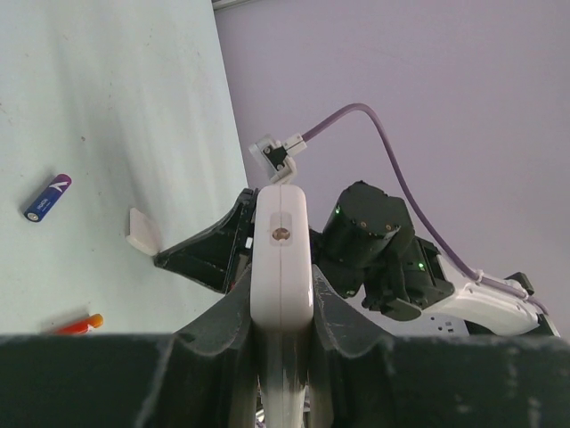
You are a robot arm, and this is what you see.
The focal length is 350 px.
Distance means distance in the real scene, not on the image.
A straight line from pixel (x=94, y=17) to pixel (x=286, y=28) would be sixty centimetres long.
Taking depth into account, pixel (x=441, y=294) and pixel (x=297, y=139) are twenty-one centimetres apart.
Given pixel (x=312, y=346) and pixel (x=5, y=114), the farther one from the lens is pixel (x=5, y=114).
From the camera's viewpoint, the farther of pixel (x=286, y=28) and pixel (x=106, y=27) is pixel (x=286, y=28).
